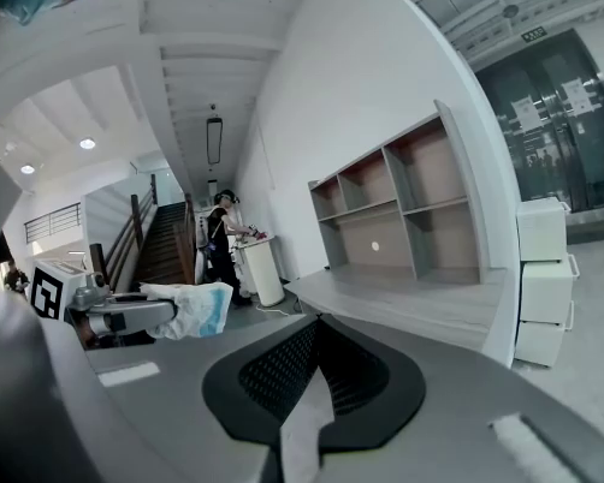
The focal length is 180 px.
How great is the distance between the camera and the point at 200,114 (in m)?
2.050

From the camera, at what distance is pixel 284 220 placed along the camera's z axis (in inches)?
79.78

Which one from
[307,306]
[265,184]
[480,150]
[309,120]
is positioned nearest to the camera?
[480,150]

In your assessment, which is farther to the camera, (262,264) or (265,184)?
(265,184)

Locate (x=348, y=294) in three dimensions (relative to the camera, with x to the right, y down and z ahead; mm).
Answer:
(188, 224, 722)

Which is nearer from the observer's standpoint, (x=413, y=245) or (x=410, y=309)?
(x=410, y=309)

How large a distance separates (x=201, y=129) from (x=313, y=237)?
2521mm

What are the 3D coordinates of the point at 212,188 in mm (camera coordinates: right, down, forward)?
(-2108, -1213, 3958)

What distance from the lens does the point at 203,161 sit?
11.081ft

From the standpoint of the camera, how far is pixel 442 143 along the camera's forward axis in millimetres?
488

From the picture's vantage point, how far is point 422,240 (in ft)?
2.168

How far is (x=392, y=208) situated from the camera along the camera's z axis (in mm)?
767

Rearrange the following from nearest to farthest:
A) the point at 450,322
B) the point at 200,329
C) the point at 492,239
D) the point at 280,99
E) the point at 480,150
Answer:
the point at 200,329
the point at 450,322
the point at 480,150
the point at 492,239
the point at 280,99

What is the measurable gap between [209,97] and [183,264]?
227.2cm

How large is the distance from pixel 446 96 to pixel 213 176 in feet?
15.326

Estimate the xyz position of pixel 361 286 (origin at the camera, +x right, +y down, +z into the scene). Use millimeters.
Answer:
(256, 200, 756)

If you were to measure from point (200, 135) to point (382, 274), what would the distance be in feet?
10.641

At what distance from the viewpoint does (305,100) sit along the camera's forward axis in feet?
3.758

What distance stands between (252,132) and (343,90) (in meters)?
2.064

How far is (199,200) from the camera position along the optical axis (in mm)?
4316

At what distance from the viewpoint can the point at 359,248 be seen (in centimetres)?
106.9

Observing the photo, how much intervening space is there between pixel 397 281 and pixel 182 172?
4.237 m

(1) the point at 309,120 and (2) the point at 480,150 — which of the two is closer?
(2) the point at 480,150
